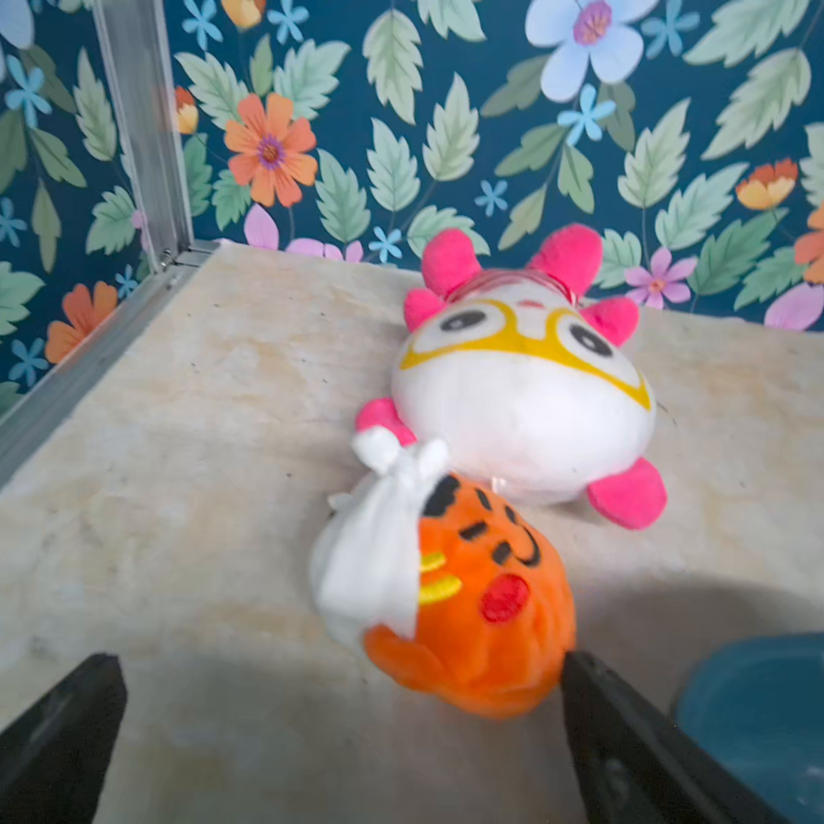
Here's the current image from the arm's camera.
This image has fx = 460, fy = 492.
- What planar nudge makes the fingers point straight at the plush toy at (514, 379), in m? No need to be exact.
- right by 0.07 m and up by 0.01 m
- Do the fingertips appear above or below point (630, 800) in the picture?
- above
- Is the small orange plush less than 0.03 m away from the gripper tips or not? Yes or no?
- no
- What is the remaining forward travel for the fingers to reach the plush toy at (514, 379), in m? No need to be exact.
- 0.12 m
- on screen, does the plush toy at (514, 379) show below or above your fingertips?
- above
